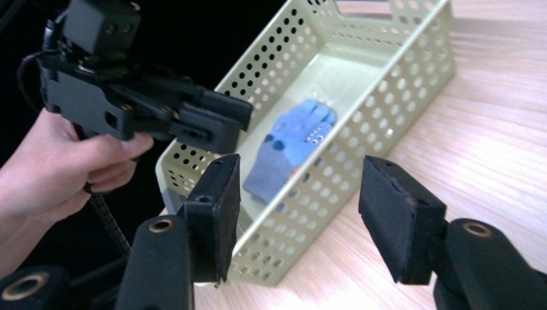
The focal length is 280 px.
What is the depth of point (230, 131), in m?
0.184
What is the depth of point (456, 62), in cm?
26.0
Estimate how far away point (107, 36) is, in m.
0.178
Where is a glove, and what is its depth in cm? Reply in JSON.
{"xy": [290, 151], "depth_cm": 30.2}
